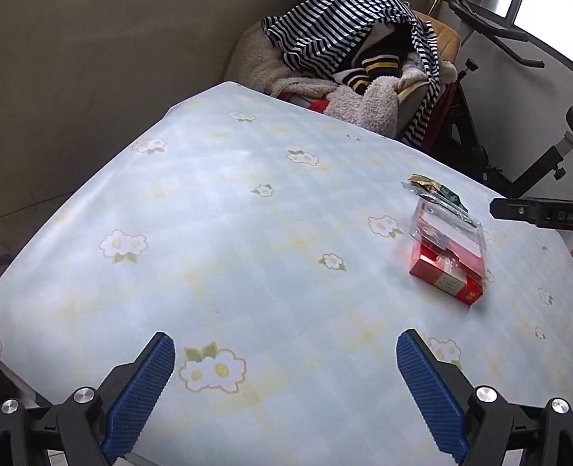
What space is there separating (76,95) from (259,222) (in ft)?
2.80

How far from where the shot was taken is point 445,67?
678 mm

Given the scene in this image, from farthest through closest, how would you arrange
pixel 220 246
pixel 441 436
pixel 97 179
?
pixel 97 179
pixel 220 246
pixel 441 436

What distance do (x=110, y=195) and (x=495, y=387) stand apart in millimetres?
435

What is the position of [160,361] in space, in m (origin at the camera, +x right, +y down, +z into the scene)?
(-0.046, 0.046, 0.094)

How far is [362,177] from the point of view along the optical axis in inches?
15.84

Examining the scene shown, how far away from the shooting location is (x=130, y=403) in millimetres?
68

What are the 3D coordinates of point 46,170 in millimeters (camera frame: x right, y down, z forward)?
(-836, -233, 783)

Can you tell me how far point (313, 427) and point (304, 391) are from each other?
0.089 ft

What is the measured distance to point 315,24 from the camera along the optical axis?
722mm

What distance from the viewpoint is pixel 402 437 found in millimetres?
171

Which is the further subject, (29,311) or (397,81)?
(397,81)

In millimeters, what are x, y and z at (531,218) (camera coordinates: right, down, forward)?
(193, -15, 177)

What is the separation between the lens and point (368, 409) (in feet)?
0.60

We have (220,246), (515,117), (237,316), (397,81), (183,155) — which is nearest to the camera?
(237,316)

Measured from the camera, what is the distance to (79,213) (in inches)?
9.71

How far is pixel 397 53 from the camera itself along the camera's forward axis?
670 millimetres

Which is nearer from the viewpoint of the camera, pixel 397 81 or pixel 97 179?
pixel 97 179

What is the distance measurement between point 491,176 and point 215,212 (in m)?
0.90

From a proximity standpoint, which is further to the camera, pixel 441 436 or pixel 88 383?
pixel 88 383

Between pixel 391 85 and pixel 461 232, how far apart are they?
0.45 metres

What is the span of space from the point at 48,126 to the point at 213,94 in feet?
2.19

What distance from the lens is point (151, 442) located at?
14.1 centimetres
